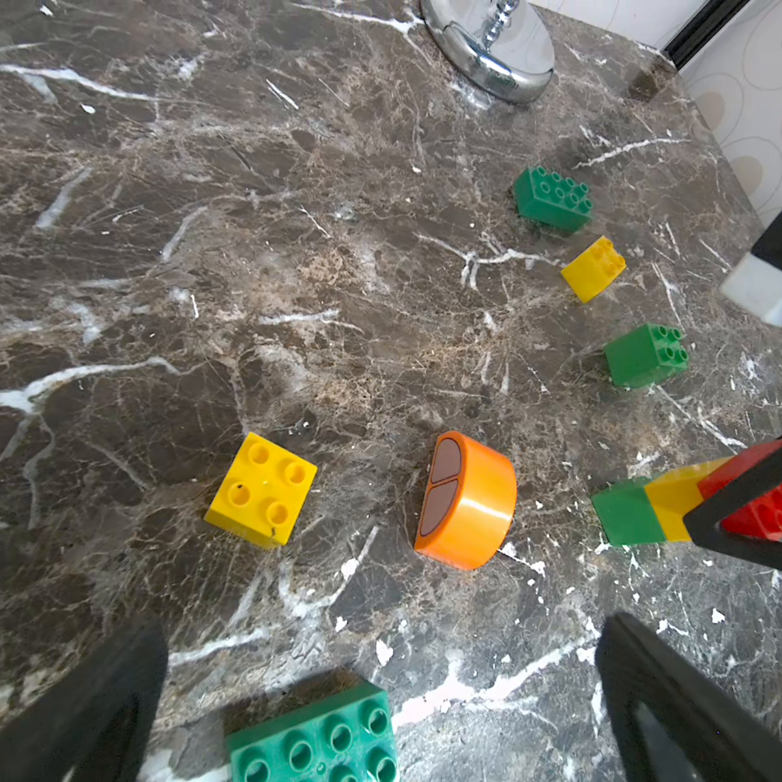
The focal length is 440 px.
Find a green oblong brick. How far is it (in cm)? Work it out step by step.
Location: (315, 739)
Endpoints: (235, 731), (393, 731)
Apparent size = 393 − 235 = 158 px
Real size ≈ 6.2 cm
Distance from the camera = focal length × real size / apparent size = 440 × 6.2 / 158 = 17.3 cm
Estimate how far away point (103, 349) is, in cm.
19.8
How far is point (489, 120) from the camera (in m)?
0.388
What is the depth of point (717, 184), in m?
0.550
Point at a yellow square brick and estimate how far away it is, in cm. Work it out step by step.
Location: (262, 491)
Endpoints: (227, 476), (300, 512)
Apparent size = √((300 − 227)² + (512 − 476)²) = 81 px
Real size ≈ 3.1 cm
Distance from the camera = focal length × real size / apparent size = 440 × 3.1 / 81 = 16.8 cm
